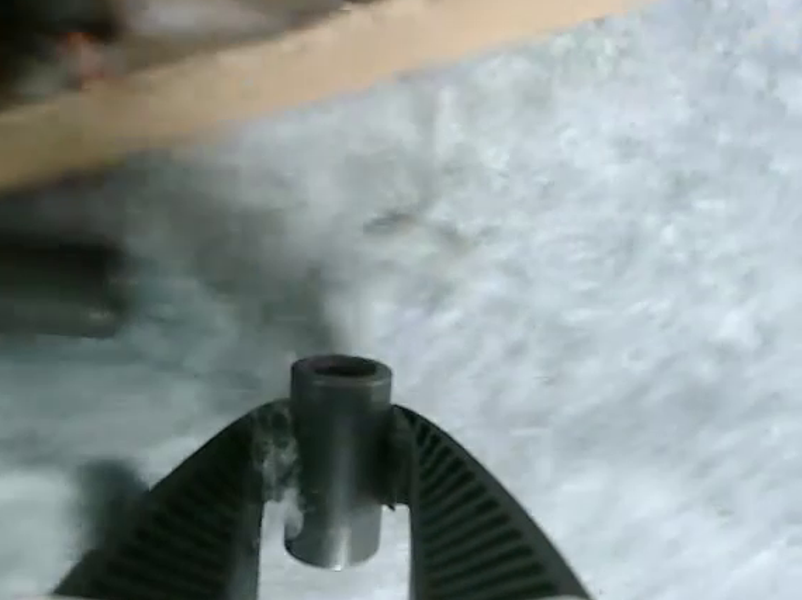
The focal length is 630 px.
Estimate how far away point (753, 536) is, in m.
0.159
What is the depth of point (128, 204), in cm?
13.0
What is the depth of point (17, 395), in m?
0.128
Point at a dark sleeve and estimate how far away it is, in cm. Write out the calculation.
Pixel: (339, 492)
Opposite edges: (337, 569), (345, 356)
Apparent size = √((345 - 337)² + (569 - 356)²) = 213 px
Real size ≈ 3.9 cm
Distance = focal length × real size / apparent size = 630 × 3.9 / 213 = 11.5 cm
